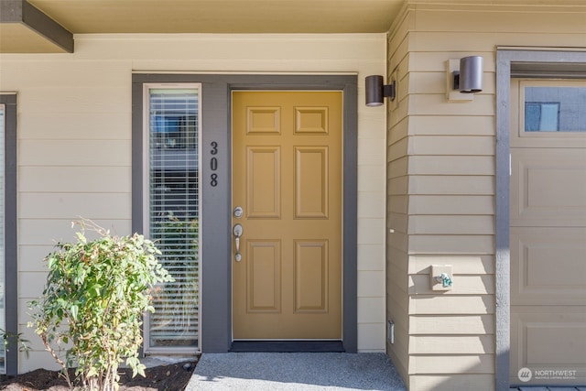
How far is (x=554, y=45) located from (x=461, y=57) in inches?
21.4

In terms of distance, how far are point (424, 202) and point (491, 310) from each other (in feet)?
2.40

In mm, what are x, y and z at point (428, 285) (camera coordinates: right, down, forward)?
(782, 519, 2561)

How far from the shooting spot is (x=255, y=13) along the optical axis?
2742mm

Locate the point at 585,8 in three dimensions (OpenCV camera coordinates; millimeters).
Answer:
(1703, -1087, 2574)

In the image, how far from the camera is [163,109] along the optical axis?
3168 millimetres

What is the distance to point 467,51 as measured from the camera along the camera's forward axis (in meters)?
2.56

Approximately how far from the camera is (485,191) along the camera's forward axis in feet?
8.37

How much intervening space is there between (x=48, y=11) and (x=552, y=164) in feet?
10.7

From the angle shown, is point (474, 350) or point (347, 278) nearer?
point (474, 350)

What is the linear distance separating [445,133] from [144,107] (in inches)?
79.9

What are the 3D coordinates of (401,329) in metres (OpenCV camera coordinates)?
(0.67, 0.83, 2.73)

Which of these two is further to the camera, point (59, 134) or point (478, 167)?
point (59, 134)

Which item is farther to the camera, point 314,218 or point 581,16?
point 314,218

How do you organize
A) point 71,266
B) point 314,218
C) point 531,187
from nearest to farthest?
1. point 71,266
2. point 531,187
3. point 314,218

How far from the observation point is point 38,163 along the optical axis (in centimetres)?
313

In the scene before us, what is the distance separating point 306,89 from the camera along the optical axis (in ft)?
10.4

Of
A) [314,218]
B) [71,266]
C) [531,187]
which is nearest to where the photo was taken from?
[71,266]

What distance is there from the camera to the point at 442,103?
101 inches

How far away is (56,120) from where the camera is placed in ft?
10.3

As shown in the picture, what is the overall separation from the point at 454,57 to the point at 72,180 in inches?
104

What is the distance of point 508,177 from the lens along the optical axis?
2.56 meters

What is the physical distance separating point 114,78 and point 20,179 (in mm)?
981
